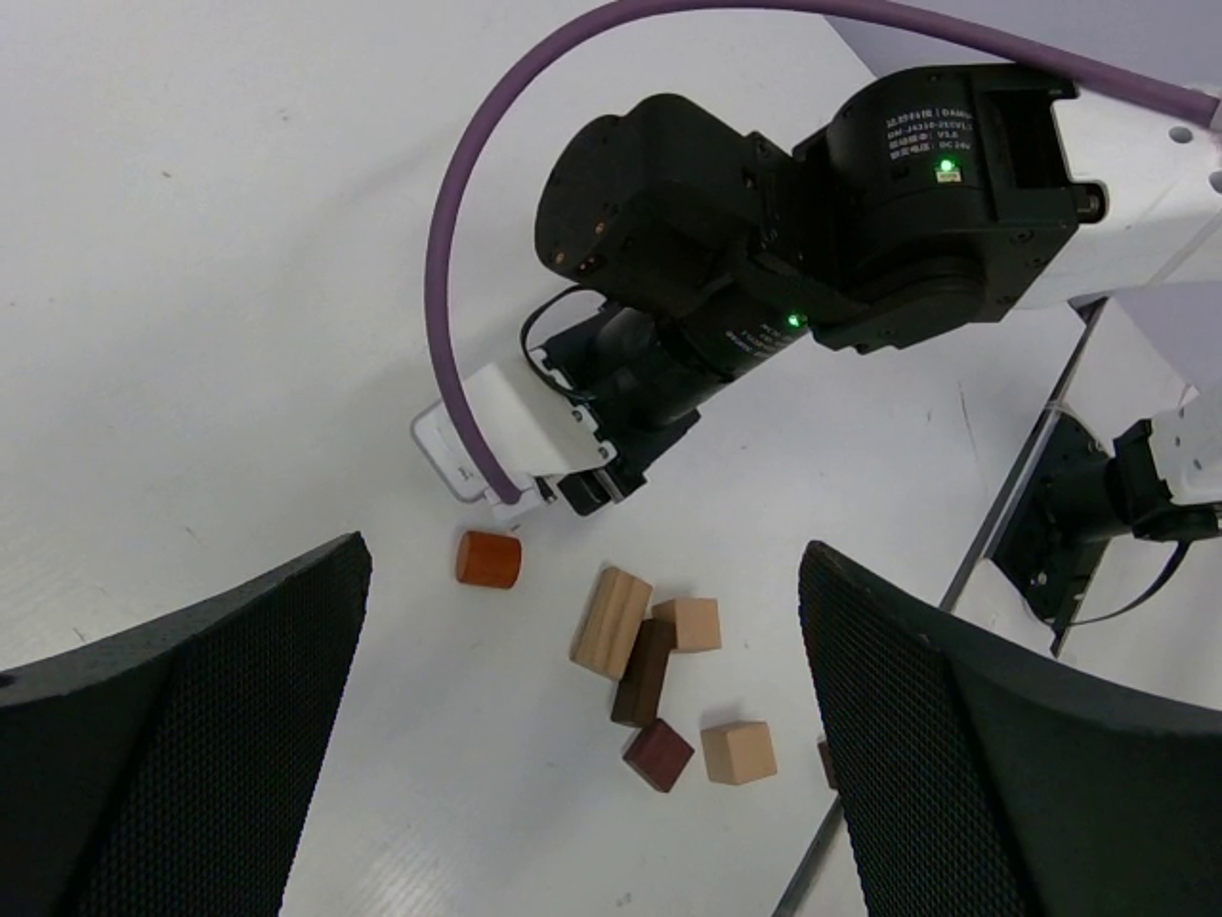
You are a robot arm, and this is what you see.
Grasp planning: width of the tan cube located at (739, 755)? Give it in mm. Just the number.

40

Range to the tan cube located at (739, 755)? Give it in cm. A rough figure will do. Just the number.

43

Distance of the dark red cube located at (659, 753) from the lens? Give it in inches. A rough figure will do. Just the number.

17

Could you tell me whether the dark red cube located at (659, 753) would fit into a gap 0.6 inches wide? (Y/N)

N.

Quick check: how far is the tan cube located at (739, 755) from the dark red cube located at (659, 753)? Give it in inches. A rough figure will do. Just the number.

2

